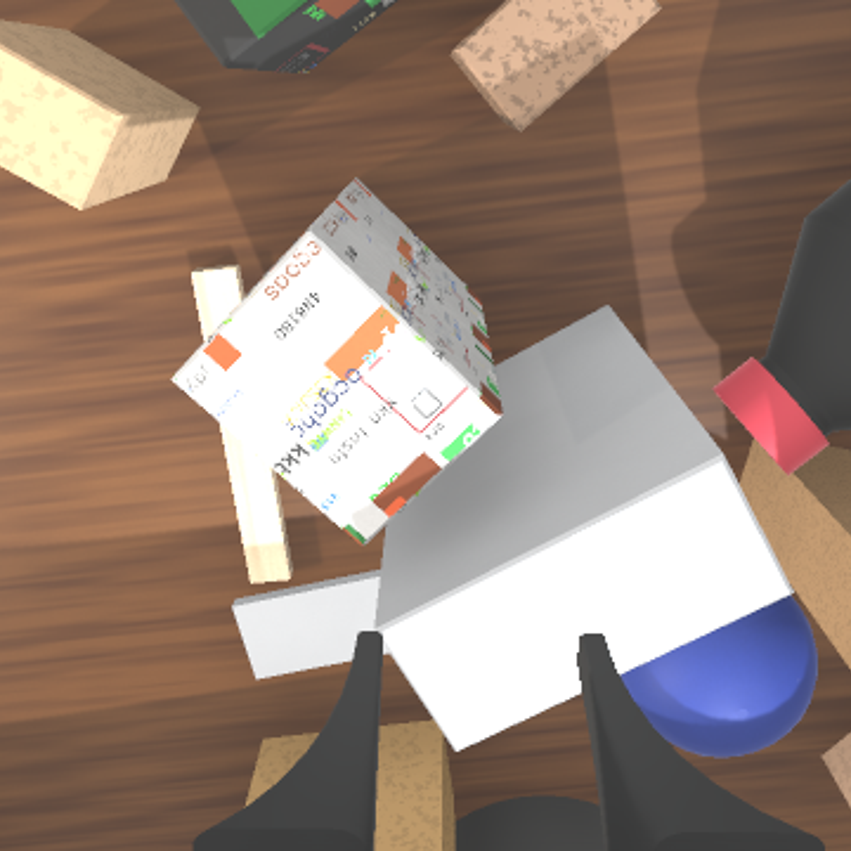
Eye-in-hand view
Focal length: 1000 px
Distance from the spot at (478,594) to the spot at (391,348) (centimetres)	5 cm
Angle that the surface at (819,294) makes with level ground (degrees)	70°
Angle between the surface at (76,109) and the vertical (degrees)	89°
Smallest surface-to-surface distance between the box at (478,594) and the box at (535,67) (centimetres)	6 cm
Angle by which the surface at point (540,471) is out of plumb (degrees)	0°
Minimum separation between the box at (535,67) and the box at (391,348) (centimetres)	4 cm
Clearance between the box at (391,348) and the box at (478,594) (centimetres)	1 cm
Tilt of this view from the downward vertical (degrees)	19°
